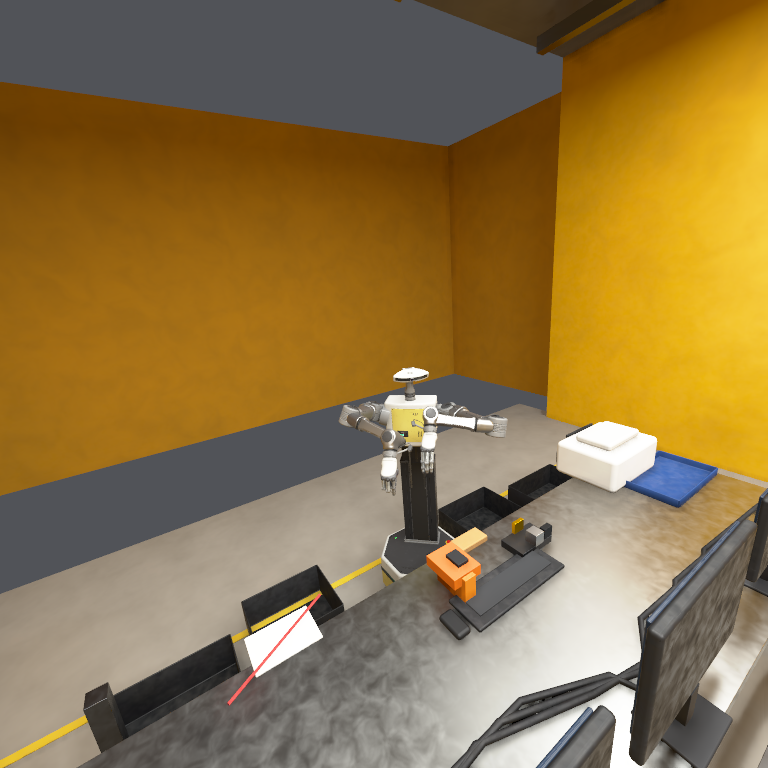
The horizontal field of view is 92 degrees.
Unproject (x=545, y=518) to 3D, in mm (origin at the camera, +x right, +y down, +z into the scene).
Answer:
(883, 735, 2035)

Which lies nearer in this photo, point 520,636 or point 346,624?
point 520,636

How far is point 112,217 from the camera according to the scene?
443.1 centimetres

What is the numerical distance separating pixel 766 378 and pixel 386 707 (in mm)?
4159

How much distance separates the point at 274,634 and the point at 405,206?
658.6 centimetres

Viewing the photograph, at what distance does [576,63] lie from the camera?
13.301 feet

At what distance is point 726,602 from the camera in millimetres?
1070

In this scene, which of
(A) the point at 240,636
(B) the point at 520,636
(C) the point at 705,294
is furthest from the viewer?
(C) the point at 705,294

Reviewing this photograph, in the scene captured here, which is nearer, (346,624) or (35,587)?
(346,624)

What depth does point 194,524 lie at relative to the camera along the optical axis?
11.590ft

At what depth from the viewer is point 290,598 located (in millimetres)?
2539

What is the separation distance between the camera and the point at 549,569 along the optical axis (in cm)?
167.1

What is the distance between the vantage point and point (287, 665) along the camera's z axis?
1.362m

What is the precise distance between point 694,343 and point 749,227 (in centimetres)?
107.1

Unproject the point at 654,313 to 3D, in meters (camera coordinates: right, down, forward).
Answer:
(2.865, -0.747, 3.941)

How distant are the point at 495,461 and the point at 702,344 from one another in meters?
2.325

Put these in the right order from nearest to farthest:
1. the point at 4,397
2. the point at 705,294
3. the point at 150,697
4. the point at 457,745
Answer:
1. the point at 457,745
2. the point at 150,697
3. the point at 705,294
4. the point at 4,397

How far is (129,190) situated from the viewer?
4.468 m

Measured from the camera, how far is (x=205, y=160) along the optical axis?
15.826 ft

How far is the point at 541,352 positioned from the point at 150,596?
5818mm

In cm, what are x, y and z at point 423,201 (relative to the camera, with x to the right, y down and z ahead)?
(71.5, -330.2, 673.2)

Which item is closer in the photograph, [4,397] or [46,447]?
[4,397]

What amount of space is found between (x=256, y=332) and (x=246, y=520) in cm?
298.1
